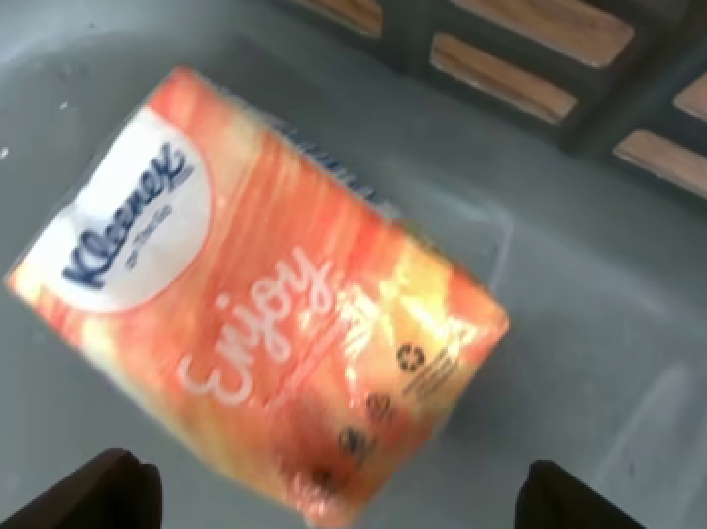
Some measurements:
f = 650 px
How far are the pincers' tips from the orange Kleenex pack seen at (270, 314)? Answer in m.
0.029 m

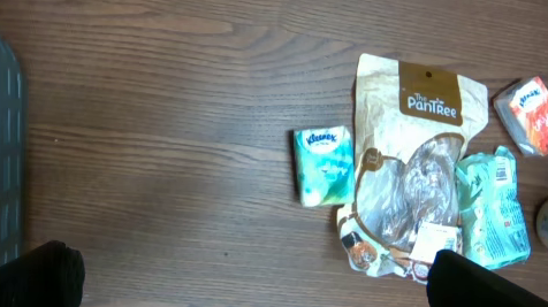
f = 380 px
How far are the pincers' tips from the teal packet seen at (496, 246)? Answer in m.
0.397 m

